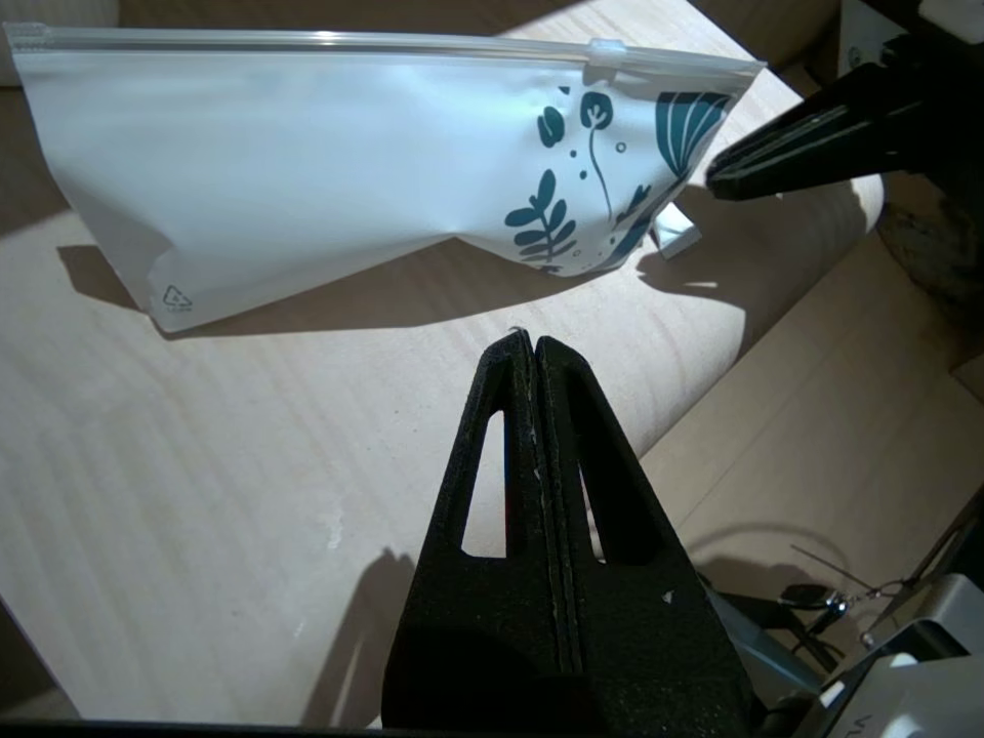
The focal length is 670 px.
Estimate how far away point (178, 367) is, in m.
0.231
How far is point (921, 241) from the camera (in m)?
1.507
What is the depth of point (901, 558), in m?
1.170
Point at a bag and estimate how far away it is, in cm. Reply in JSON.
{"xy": [270, 157], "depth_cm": 19.5}
